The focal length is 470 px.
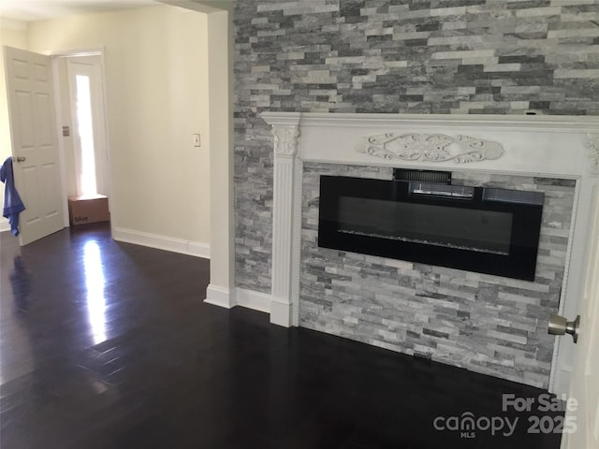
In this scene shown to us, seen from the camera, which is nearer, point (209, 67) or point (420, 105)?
point (420, 105)

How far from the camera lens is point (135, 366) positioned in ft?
9.14

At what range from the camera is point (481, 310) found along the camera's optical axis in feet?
9.07

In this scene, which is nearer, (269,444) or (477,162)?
(269,444)

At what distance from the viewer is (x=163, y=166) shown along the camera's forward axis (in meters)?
5.19

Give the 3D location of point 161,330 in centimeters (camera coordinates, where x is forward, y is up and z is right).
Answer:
(327, -73, -96)

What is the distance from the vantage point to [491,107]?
2609 mm

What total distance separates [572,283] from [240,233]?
2.25 metres

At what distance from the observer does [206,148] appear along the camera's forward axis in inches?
192

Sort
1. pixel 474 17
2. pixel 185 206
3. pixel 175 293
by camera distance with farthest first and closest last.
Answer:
pixel 185 206 > pixel 175 293 > pixel 474 17

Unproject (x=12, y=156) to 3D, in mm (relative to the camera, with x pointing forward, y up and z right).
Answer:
(5148, 740, -3127)

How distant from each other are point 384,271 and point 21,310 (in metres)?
2.70

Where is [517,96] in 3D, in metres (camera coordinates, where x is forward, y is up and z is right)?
(2.54, 0.69, 1.17)

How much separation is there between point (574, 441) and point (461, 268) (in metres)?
1.94

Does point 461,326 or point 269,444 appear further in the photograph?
point 461,326

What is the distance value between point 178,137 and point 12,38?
270 centimetres

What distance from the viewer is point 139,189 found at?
5426mm

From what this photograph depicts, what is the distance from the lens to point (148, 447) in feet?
6.91

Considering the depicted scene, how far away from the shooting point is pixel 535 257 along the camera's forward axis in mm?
2590

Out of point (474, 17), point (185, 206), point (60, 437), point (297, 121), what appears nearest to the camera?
point (60, 437)

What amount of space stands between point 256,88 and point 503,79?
165 centimetres

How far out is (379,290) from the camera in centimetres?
308

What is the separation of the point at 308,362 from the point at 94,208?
4.73 metres
